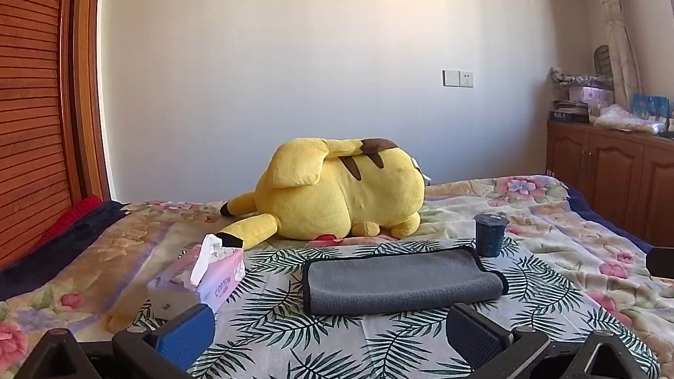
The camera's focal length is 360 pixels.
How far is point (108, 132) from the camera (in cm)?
165.4
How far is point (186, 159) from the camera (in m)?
1.743
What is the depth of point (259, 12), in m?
1.525
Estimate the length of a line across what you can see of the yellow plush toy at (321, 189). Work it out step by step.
Real size ≈ 45.5 cm
Edges: (239, 195), (423, 182)
Apparent size = √((423 − 239)² + (195 − 182)²) = 184 px
